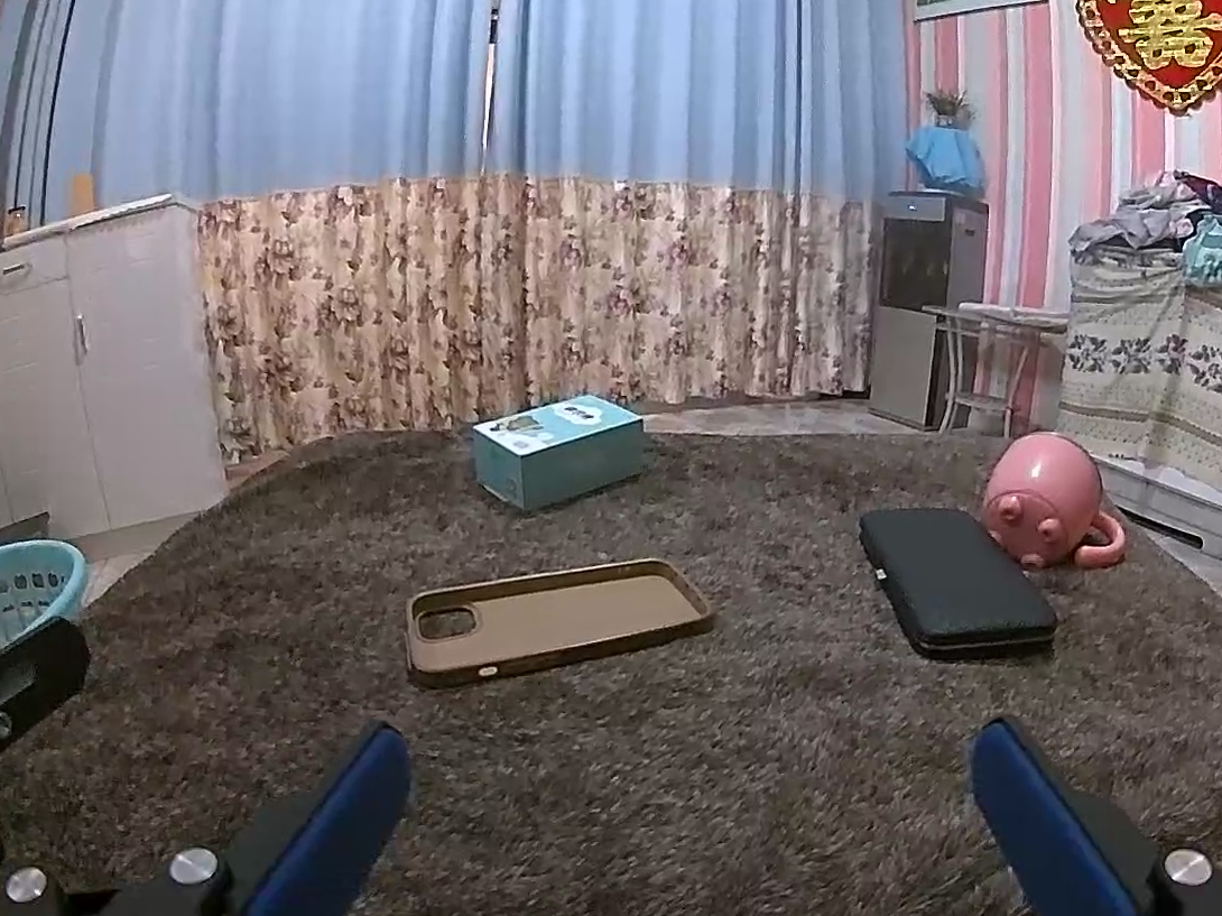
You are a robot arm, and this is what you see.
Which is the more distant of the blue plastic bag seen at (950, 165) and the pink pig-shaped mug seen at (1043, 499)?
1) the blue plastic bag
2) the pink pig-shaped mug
1
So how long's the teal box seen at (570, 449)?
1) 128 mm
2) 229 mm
1
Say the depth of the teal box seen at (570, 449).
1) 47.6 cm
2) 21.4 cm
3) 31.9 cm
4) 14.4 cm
1
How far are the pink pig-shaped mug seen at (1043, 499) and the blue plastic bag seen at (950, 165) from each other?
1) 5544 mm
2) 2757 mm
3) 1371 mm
2
